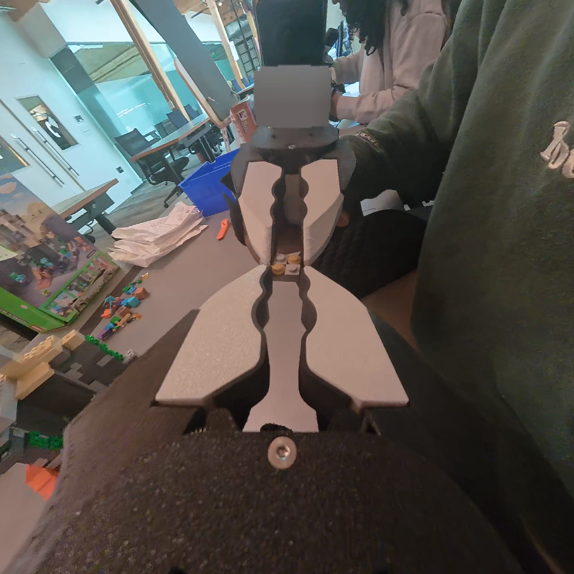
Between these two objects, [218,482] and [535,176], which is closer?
[218,482]

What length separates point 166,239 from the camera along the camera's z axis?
0.582 meters

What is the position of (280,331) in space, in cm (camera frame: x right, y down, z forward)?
(-0.8, 5.4, 29.0)

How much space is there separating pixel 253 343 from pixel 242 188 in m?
0.123

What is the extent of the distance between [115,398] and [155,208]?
453.0 cm

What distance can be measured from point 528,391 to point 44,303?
689 millimetres

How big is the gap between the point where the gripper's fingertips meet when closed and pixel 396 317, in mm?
161

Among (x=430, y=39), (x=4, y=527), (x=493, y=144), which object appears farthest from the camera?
(x=430, y=39)

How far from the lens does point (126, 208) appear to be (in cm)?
466.0

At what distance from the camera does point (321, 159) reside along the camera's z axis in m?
0.183

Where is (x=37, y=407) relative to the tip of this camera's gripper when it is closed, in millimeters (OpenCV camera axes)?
(-280, 145, 128)

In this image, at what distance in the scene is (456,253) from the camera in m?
0.178

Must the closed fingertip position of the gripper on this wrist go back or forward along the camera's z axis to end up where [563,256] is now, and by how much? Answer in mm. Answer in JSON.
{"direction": "back", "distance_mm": 32}

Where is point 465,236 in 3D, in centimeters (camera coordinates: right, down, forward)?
(12.7, -3.6, 17.1)

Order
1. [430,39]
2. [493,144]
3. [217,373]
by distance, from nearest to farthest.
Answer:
[217,373]
[493,144]
[430,39]

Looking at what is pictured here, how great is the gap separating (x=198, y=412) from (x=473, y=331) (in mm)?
179

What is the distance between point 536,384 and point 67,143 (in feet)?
21.618

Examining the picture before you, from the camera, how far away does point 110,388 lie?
64 millimetres

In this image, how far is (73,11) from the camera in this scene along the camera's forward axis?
4.190 metres

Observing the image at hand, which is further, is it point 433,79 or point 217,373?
point 433,79

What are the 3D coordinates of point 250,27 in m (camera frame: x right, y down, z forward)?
(-0.715, -5.149, 4.781)

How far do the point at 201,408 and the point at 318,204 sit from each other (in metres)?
0.128

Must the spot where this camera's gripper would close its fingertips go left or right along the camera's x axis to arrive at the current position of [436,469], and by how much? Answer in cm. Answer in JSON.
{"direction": "right", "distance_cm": 3.1}

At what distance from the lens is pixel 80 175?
4.564 m

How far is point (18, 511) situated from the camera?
0.244m

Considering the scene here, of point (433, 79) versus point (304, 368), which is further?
point (433, 79)

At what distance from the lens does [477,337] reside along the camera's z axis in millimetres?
160
